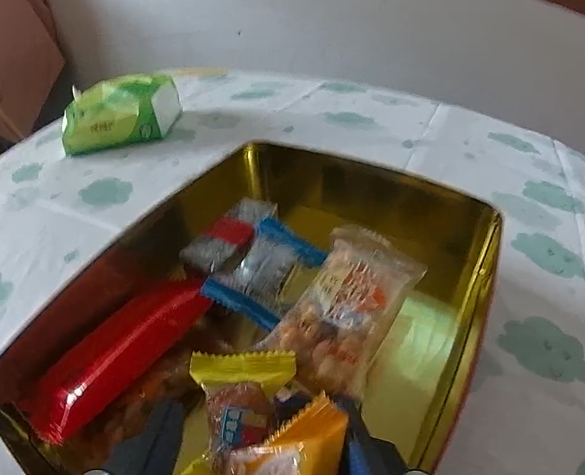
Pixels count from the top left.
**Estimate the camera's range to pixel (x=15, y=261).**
25.9 centimetres.

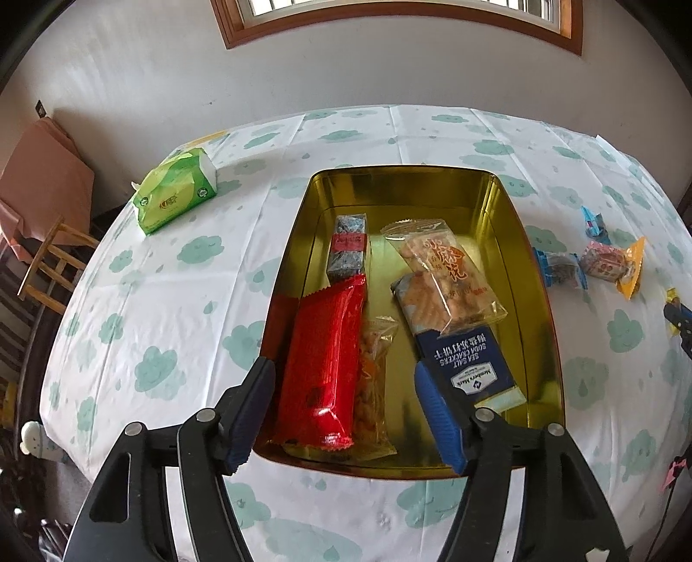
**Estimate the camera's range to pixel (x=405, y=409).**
16.3 centimetres.

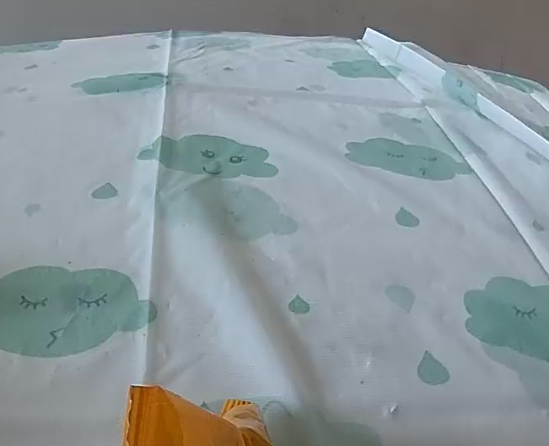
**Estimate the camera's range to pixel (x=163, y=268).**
18.5 centimetres.

